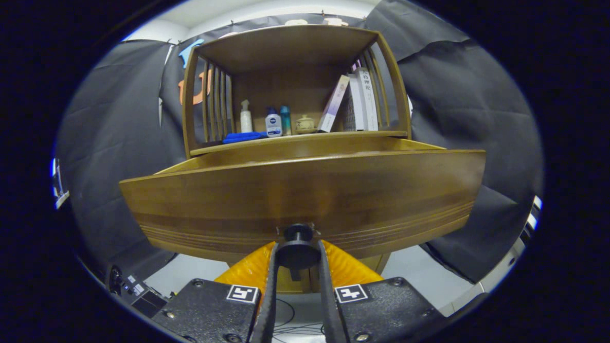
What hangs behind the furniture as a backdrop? black sheeting
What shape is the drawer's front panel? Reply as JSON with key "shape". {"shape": "rectangular"}
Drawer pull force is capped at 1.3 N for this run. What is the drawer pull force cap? 1.3 N
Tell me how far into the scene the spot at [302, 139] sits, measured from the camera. 335 mm.
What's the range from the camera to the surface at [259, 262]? 102 mm.
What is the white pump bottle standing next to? a blue and white bottle
